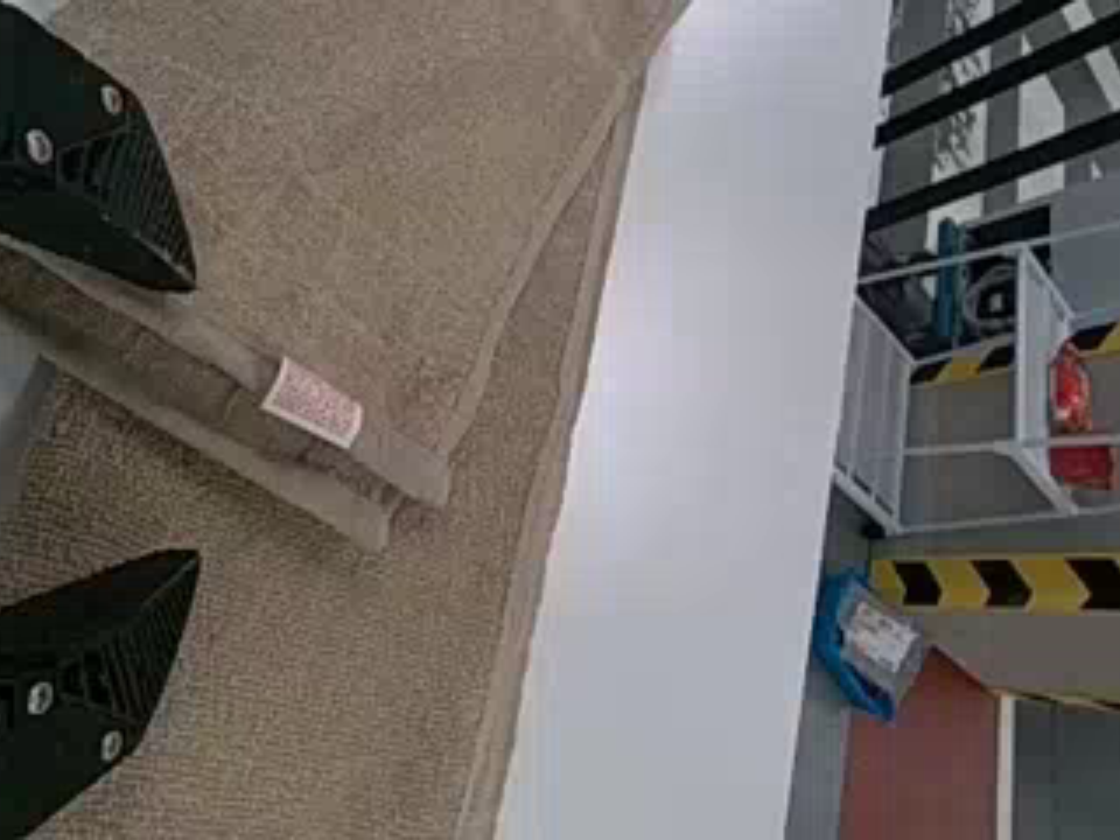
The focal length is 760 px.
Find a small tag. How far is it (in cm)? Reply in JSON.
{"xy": [306, 400], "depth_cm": 20.9}
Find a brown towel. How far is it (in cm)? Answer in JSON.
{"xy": [330, 736], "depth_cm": 21.5}
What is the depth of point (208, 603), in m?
0.20
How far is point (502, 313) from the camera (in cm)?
27.2
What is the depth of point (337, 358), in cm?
23.2
